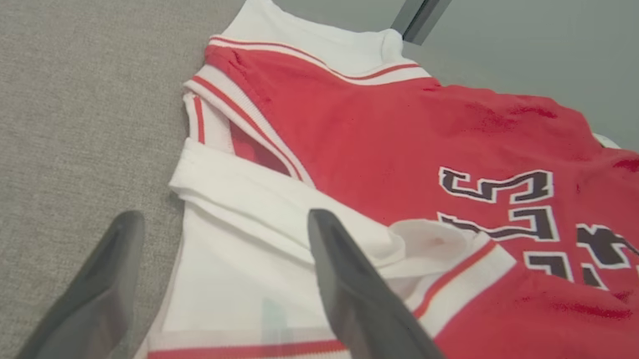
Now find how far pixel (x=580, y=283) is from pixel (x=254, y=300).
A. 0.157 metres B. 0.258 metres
A

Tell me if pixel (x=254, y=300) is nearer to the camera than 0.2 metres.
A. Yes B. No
A

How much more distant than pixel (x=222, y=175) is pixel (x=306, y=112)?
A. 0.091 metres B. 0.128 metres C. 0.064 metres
C

